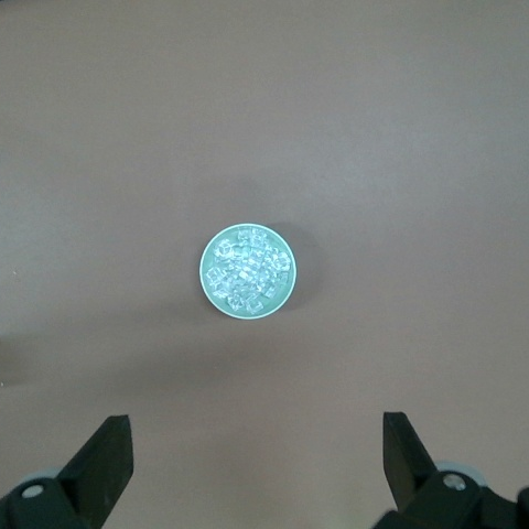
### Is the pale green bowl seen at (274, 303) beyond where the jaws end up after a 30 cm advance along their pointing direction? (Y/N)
Y

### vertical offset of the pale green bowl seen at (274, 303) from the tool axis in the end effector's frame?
down by 4.4 cm

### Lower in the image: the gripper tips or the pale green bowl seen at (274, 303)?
the gripper tips

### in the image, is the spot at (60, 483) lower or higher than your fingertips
lower

